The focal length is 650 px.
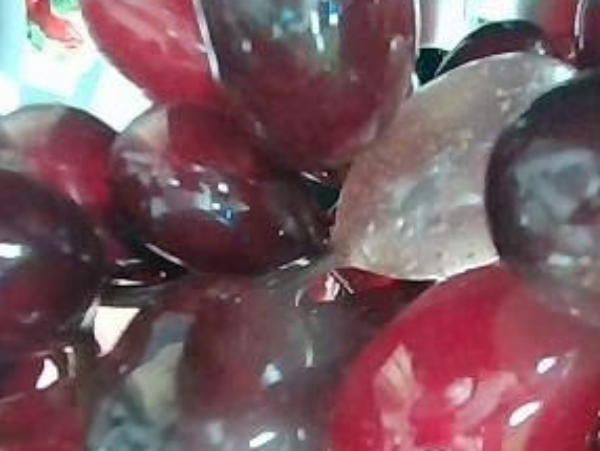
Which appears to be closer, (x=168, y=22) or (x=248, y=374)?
(x=248, y=374)

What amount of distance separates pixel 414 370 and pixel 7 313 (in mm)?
53

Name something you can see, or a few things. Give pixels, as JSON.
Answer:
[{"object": "grapes", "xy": [343, 399]}]

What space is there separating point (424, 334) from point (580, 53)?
0.182 ft

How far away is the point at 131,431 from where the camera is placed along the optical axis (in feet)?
0.25

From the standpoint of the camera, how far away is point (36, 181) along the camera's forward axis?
94 millimetres

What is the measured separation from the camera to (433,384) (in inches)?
2.59

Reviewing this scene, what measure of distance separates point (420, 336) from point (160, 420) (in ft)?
0.10

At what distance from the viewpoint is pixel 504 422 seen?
0.209 feet

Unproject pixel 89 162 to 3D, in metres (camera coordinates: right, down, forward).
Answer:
(-0.031, -0.009, 0.105)

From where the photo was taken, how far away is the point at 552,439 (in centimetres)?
6.5

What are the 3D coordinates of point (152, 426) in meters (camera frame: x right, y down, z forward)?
(-0.016, 0.023, 0.074)

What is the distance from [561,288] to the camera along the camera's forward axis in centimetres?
6.3

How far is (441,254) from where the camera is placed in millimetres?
84

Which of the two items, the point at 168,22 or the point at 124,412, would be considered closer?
the point at 124,412

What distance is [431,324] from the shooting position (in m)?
0.07

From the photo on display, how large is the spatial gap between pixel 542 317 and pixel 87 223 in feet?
0.20
